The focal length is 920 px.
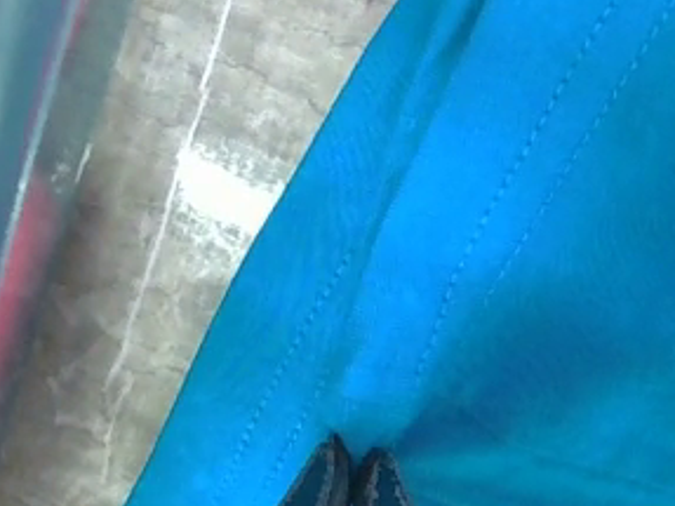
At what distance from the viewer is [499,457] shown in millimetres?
138

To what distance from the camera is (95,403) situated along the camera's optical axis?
160 mm

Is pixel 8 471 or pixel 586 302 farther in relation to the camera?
pixel 8 471

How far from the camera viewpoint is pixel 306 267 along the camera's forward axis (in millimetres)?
143

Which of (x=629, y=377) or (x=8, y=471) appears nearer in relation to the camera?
(x=629, y=377)

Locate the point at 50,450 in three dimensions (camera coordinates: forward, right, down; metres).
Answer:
(0.165, -0.051, 0.036)

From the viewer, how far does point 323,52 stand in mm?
136

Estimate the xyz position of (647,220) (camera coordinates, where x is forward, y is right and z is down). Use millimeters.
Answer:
(127, 43, -5)

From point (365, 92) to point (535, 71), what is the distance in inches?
0.95

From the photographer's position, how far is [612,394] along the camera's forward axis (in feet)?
0.429

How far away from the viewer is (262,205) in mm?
144

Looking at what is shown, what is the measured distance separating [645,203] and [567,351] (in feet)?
0.077

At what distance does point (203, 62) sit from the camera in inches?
5.53

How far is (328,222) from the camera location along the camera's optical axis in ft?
0.461

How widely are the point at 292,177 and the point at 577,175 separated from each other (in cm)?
4.2

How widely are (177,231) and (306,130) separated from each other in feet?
0.088

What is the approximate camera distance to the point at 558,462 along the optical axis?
0.448ft

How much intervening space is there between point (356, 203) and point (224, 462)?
51 millimetres

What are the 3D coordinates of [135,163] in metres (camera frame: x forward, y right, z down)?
(0.147, -0.031, -0.013)

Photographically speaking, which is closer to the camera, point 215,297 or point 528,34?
point 528,34

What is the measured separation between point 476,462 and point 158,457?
0.184 ft
